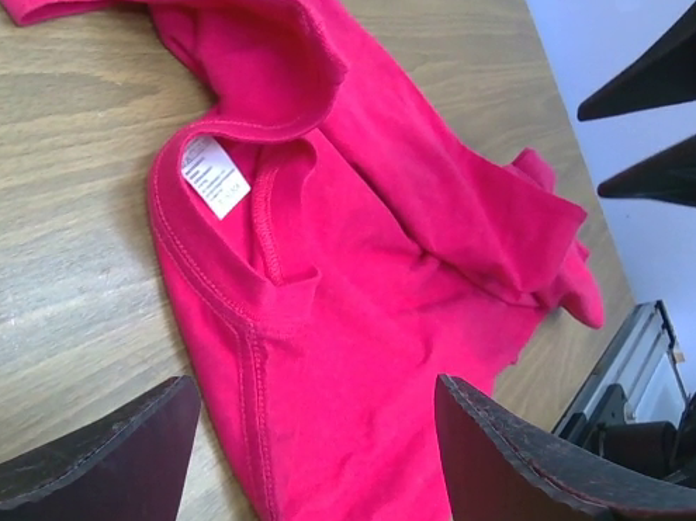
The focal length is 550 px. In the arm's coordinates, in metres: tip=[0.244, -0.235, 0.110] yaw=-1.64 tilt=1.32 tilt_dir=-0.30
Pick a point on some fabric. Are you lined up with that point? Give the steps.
Fabric: pixel (384, 259)
Spot straight below the gripper: (149, 431)
Offset right in the image ≈ 0.130 m
Offset up in the image ≈ 0.116 m
Image right, in the arm's axes = (cos(yaw), sin(yaw)) = (cos(-1.64), sin(-1.64)) = (-0.069, -0.998)
Image up, in the arm's axes = (-sin(yaw), cos(yaw)) = (0.998, -0.069)
Move = offset right × image right + offset up × image up = 0.130 × (-0.069, -0.998) + 0.116 × (0.998, -0.069) = (0.107, -0.138) m
Target = tip + move = (0.244, -0.235) + (0.107, -0.138) = (0.351, -0.373) m
Length of the move = √(0.107² + (-0.138)²) = 0.175 m
Lined up (within 0.02 m)? 0.175 ≥ 0.02, so no
